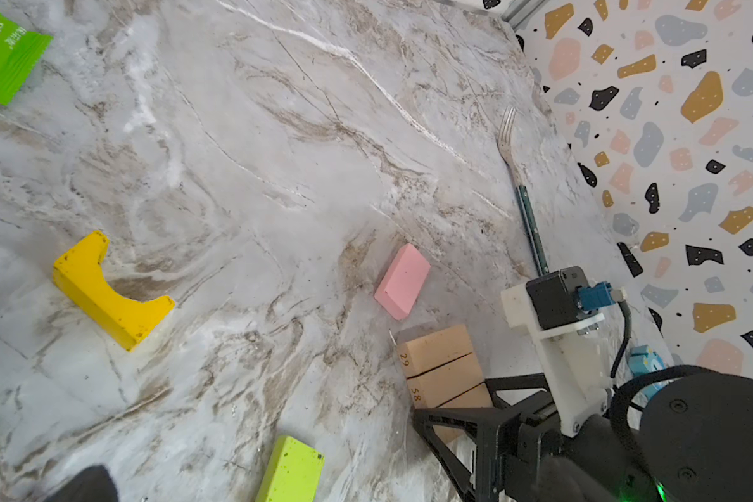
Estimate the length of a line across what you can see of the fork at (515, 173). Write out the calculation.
Actual size ≈ 19.7 cm
Edge pixels: (504, 118), (533, 260)
Size in the image = sqrt((533 - 504)^2 + (260 - 118)^2) = 145 px
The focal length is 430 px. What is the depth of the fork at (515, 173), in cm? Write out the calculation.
Depth = focal length * actual size / size in the image = 430 * 19.7 / 145 = 58.4 cm
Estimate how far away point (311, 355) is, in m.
0.31
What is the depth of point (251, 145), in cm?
34.8
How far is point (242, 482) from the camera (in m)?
0.26
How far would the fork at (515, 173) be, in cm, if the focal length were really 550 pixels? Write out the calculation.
Depth = focal length * actual size / size in the image = 550 * 19.7 / 145 = 74.7 cm
